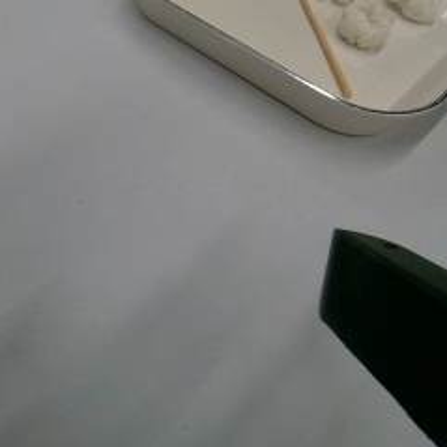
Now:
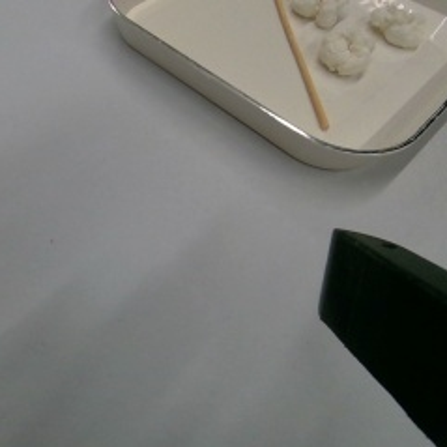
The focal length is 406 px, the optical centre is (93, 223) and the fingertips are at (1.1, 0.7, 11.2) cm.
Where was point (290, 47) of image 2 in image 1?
[309, 21]
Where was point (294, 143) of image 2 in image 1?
[319, 108]
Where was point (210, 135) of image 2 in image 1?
[234, 103]
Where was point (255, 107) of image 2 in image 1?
[280, 72]
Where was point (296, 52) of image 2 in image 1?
[315, 26]
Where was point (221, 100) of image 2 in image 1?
[245, 68]
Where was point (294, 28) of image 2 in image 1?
[312, 4]
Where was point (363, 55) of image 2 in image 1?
[384, 26]
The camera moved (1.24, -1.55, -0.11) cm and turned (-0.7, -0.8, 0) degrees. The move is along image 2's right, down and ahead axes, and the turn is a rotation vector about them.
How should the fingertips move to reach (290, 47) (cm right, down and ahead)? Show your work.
Match in image 1: (309, 21)
Lens distortion: small
Without the rotation = (309, 21) rotated by (0.7, 0.8, 0) degrees = (318, 13)
Disparity in y = 13 − 47 = -34 px
Pixels from centre = 13 − 223 = -210 px
Depth = (focal length × move down − pixels from centre × move ahead) ÷ disparity = (406 × (-1.55) − (-210) × (-0.11)) ÷ (-34) = (-629.3 − 23.1) ÷ (-34) = -652.4 ÷ (-34) = 19.2 cm
Right of the camera = (x − centre x) × depth ÷ focal length = (290 − 93) × 19.2 ÷ 406 = 9.3 cm
Down from the camera = (y − centre y) × depth ÷ focal length = (47 − 223) × 19.2 ÷ 406 = -8.3 cm
From the fingertips = (right, down, depth) − fingertips = (9.3, -8.3, 19.2) − (1.1, 0.7, 11.2) = (8.2, -9.0, 8.0) cm
Between the fingers? no
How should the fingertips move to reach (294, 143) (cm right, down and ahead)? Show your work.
Match in image 1: (319, 108)
Lens distortion: small
Without the rotation = (319, 108) rotated by (0.7, 0.8, 0) degrees = (327, 102)
Disparity in y = 102 − 143 = -41 px
Pixels from centre = 102 − 223 = -121 px
Depth = (focal length × move down − pixels from centre × move ahead) ÷ disparity = (406 × (-1.55) − (-121) × (-0.11)) ÷ (-41) = (-629.3 − 13.31) ÷ (-41) = -642.61 ÷ (-41) = 15.7 cm
Right of the camera = (x − centre x) × depth ÷ focal length = (294 − 93) × 15.7 ÷ 406 = 7.8 cm
Down from the camera = (y − centre y) × depth ÷ focal length = (143 − 223) × 15.7 ÷ 406 = -3.1 cm
From the fingertips = (right, down, depth) − fingertips = (7.8, -3.1, 15.7) − (1.1, 0.7, 11.2) = (6.7, -3.8, 4.5) cm
Between the fingers? no
